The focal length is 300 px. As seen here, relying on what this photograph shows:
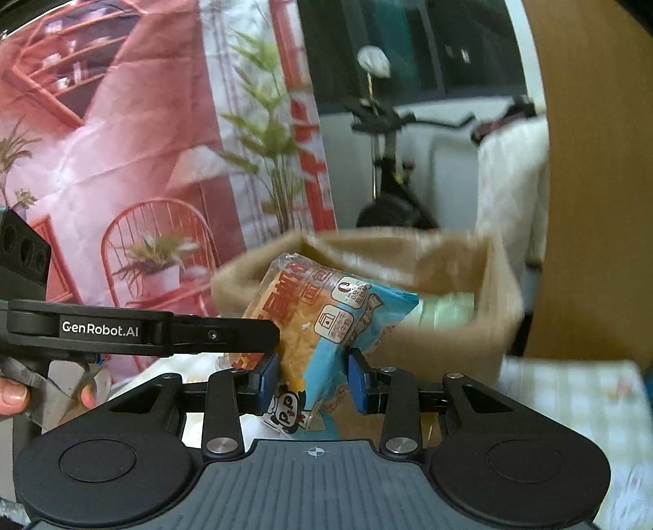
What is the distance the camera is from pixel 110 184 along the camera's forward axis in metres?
0.811

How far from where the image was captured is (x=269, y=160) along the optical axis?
106.1cm

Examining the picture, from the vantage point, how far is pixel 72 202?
2.480 feet

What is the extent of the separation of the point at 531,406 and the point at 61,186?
131.8 centimetres

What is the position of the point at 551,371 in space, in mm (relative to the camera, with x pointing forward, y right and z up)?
(375, 398, -143)

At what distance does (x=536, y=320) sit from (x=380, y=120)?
2.949 feet

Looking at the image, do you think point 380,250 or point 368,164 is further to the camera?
point 368,164

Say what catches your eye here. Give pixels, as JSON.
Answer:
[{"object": "checked tablecloth", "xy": [571, 387]}]

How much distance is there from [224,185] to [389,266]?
2.647 ft

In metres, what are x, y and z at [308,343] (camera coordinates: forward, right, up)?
(0.135, -0.002, -0.026)

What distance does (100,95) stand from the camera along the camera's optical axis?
26.51 inches

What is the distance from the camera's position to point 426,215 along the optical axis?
1.172 metres

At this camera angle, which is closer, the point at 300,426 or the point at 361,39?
the point at 300,426

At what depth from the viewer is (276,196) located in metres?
1.125

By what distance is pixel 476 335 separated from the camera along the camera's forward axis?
189 mm

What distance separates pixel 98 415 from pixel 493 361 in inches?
9.14

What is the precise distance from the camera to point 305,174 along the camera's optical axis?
114.6 centimetres
